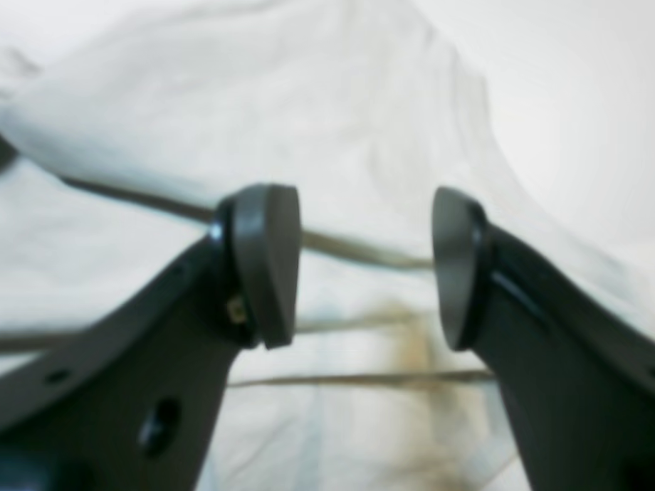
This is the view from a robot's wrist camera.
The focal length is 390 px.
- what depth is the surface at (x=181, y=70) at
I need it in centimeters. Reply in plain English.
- Roughly 22.5 cm.
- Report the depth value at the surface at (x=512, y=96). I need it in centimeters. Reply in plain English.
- Around 21.6 cm.
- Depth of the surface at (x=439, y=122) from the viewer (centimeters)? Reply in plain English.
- Estimated at 21.7 cm.
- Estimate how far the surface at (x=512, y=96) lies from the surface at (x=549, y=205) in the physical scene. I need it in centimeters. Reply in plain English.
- About 6.7 cm, straight-line.
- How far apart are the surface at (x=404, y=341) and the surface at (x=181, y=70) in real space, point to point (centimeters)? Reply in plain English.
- Somewhere around 19.4 cm.
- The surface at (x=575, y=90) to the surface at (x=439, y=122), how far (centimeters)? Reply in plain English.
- I'd say 8.5 cm.
